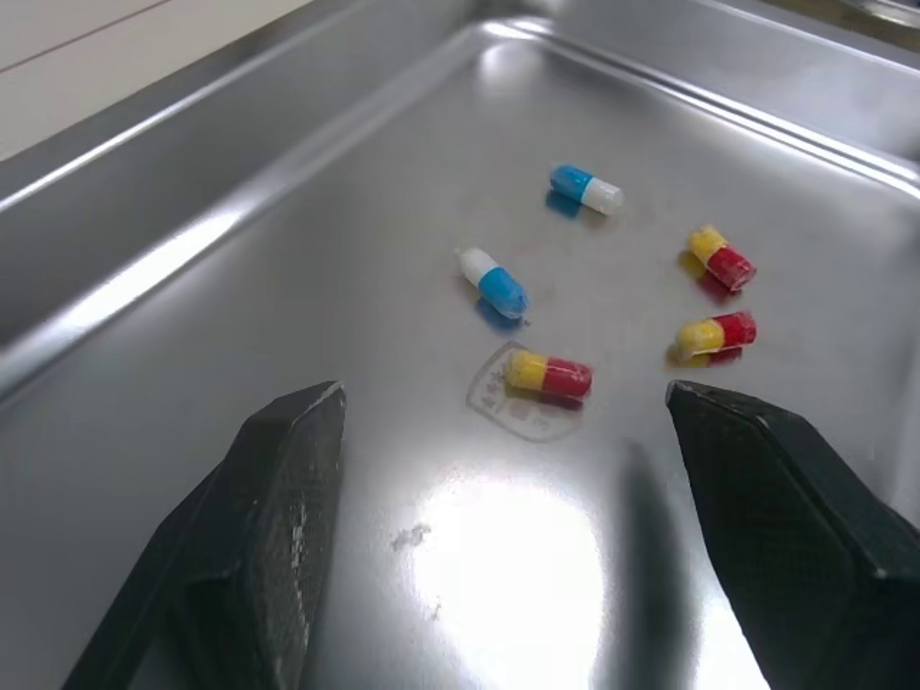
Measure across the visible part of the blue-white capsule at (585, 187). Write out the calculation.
Actual span ≈ 2.1 cm
Endpoints: (552, 171), (620, 205)
Span in pixels = √((620 - 552)² + (205 - 171)²) = 76 px
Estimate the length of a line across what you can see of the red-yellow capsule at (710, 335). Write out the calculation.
Actual span ≈ 1.8 cm
Endpoints: (676, 344), (755, 325)
Span in pixels = √((755 - 676)² + (344 - 325)²) = 81 px
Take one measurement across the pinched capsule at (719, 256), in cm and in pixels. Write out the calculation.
Actual span ≈ 1.8 cm
Endpoints: (694, 231), (745, 282)
Span in pixels = √((745 - 694)² + (282 - 231)²) = 72 px
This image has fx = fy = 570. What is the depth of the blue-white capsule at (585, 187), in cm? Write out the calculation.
Depth = focal length × actual span / span in pixels = 570 × 2.1 / 76 = 15.8 cm
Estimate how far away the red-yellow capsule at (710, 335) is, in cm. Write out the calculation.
Depth = focal length × actual span / span in pixels = 570 × 1.8 / 81 = 12.7 cm
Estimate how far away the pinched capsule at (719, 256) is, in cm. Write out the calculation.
Depth = focal length × actual span / span in pixels = 570 × 1.8 / 72 = 14.2 cm
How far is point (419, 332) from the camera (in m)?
0.127
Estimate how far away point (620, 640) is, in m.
0.093
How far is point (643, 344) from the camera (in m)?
0.130
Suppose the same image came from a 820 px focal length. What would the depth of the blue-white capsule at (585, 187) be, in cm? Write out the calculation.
Depth = focal length × actual span / span in pixels = 820 × 2.1 / 76 = 22.7 cm
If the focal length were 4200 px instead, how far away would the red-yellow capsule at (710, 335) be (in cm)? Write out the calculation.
Depth = focal length × actual span / span in pixels = 4200 × 1.8 / 81 = 93.3 cm
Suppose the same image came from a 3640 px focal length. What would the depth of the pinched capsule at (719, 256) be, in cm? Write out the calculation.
Depth = focal length × actual span / span in pixels = 3640 × 1.8 / 72 = 91.0 cm
